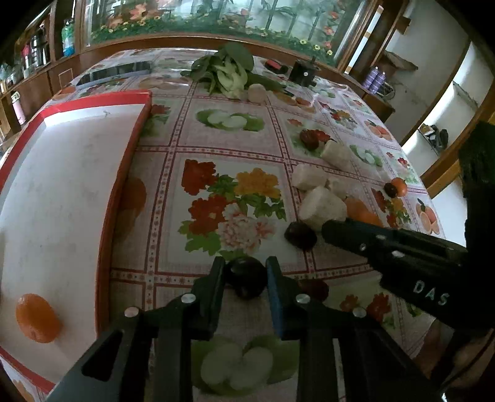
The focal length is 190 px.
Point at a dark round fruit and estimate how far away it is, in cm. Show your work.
Location: (244, 272)
Endpoints: (233, 287), (261, 264)
Apparent size = sqrt((261 - 233)^2 + (287 - 264)^2) = 36 px
True size: about 2.2 cm
Distance from the camera = focal length * true size / apparent size = 190 * 2.2 / 36 = 11.6 cm
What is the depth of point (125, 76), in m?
0.235
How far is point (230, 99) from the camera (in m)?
0.242
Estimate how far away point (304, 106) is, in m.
0.298
